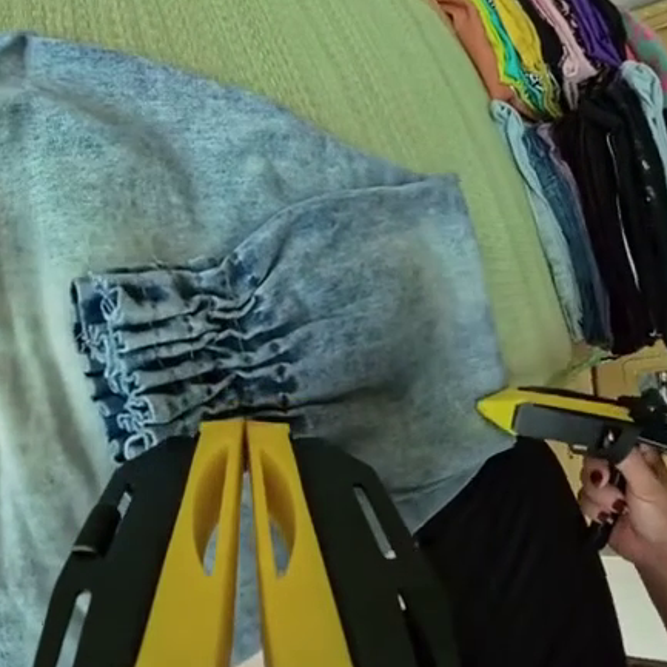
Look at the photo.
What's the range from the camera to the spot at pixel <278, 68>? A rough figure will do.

around 56 centimetres

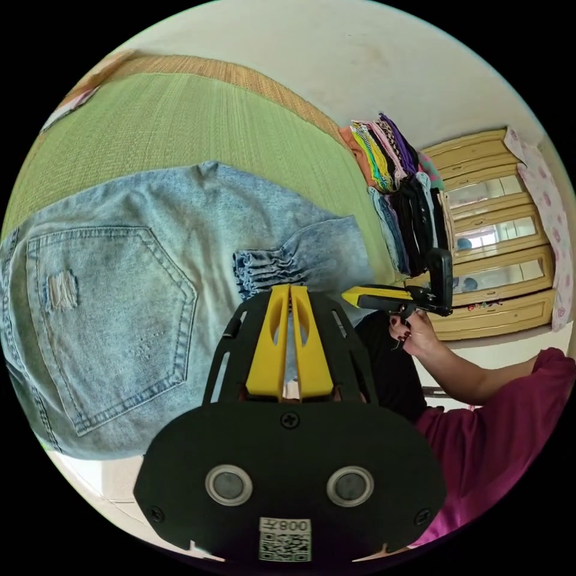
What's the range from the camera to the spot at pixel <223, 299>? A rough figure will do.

around 34 centimetres

